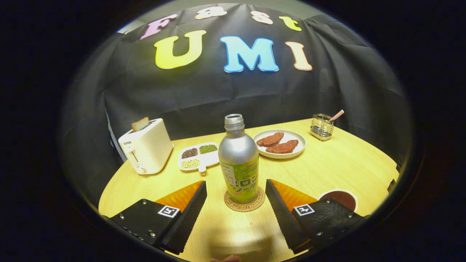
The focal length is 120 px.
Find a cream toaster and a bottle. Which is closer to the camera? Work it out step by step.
Cream toaster: pixel (146, 145), depth ≈ 26.4 cm
Bottle: pixel (238, 152), depth ≈ 14.3 cm
Comparison: 14.3 < 26.4
Answer: bottle
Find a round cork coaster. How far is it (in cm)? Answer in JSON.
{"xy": [248, 206], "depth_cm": 19.6}
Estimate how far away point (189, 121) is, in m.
0.600
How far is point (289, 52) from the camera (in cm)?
54.3
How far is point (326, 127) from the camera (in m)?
0.420
